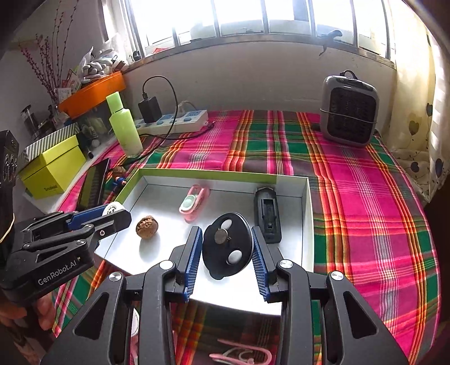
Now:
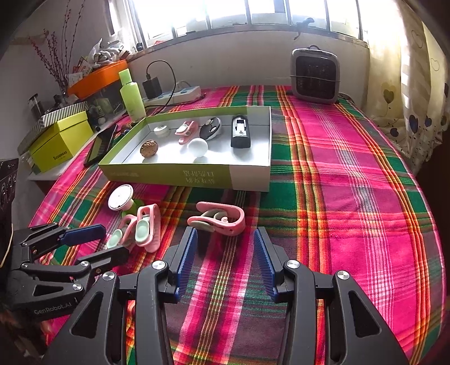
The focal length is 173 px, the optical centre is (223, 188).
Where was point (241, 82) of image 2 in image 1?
[254, 102]
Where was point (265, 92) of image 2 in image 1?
[286, 124]
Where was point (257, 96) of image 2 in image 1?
[278, 132]
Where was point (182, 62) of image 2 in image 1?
[186, 76]
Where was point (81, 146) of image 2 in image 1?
[72, 178]
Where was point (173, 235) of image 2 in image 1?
[194, 358]
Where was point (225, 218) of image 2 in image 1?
[251, 359]
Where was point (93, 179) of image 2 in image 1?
hidden
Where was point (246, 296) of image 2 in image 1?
out of view
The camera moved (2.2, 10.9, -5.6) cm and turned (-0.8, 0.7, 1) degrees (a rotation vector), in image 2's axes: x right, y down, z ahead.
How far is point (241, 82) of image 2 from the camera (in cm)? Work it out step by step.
Match in image 1: (254, 102)
Lens distortion: too large to triangulate
Estimated depth ~ 53.6 cm
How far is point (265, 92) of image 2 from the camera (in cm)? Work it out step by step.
Match in image 1: (286, 124)
Lens distortion: too large to triangulate
Estimated depth ~ 40.8 cm
